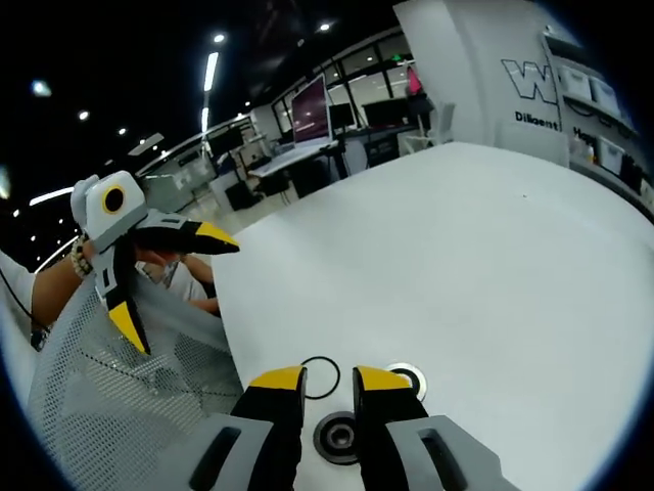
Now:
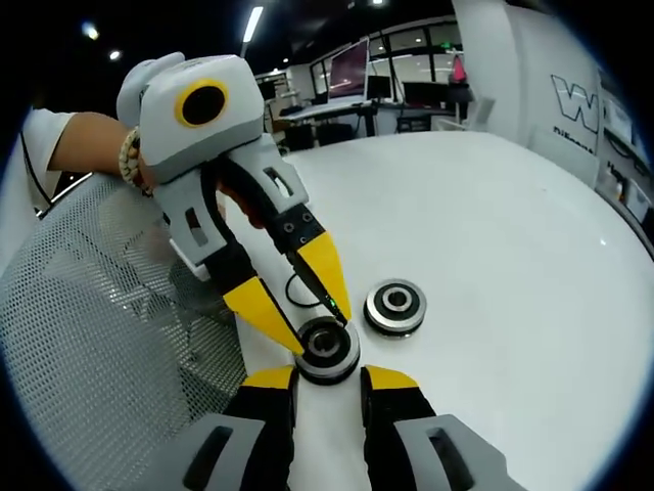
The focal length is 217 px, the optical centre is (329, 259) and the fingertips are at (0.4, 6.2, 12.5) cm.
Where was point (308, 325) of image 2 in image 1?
[325, 420]
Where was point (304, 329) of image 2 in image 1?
[321, 425]
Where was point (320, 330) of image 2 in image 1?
[336, 426]
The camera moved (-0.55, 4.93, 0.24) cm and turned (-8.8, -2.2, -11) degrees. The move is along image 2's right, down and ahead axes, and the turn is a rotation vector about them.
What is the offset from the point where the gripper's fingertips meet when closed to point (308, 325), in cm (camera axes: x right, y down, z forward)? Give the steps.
Match in image 1: (325, 420)
Lens distortion: too large to triangulate
Depth by eye ≈ 13.6 cm
Right of the camera ≈ -1.4 cm
Down from the camera ≈ 4.3 cm
From the fingertips = (right, down, depth) - fingertips = (-1.4, 4.3, 13.6) - (0.4, 6.2, 12.5) = (-1.8, -1.9, 1.1) cm
Is that point where the fingertips would close? no
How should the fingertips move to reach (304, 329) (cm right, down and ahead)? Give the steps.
Match in image 1: (321, 425)
Lens distortion: too large to triangulate
Depth by eye ≈ 13.5 cm
Right of the camera ≈ -1.7 cm
Down from the camera ≈ 4.6 cm
From the fingertips = (right, down, depth) - fingertips = (-1.7, 4.6, 13.5) - (0.4, 6.2, 12.5) = (-2.1, -1.6, 1.0) cm
Is that point where the fingertips would close? maybe
